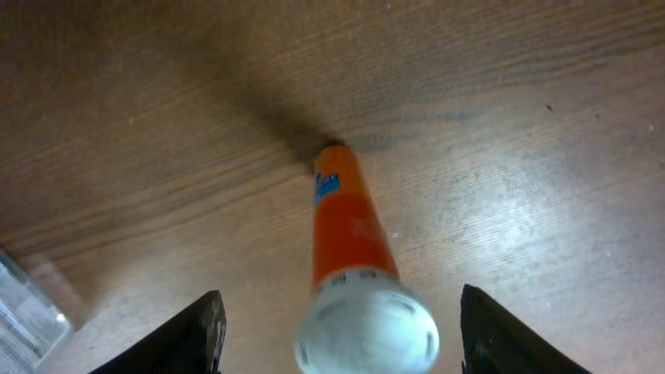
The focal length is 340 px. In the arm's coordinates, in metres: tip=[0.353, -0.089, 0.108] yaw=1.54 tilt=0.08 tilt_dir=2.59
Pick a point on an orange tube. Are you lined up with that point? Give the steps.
Orange tube: at (349, 234)
Where the gripper would land: (328, 309)
Error right in the picture: about 0.007 m
Error up in the picture: about 0.016 m
Picture right, in the arm's axes = (cos(yaw), sin(yaw)) = (cos(1.54), sin(1.54)) = (0.031, 1.000)
Picture up, in the arm's axes = (-sin(yaw), cos(yaw)) = (-1.000, 0.031)
Move = error right * picture right + error up * picture up = 0.007 * (0.031, 1.000) + 0.016 * (-1.000, 0.031) = (-0.016, 0.007) m
Goal = tip + move = (0.353, -0.089) + (-0.016, 0.007) = (0.337, -0.082) m
Distance to move = sqrt((-0.016)^2 + 0.007^2) = 0.017 m
Lined up (within 0.02 m)? 0.017 < 0.02, so yes
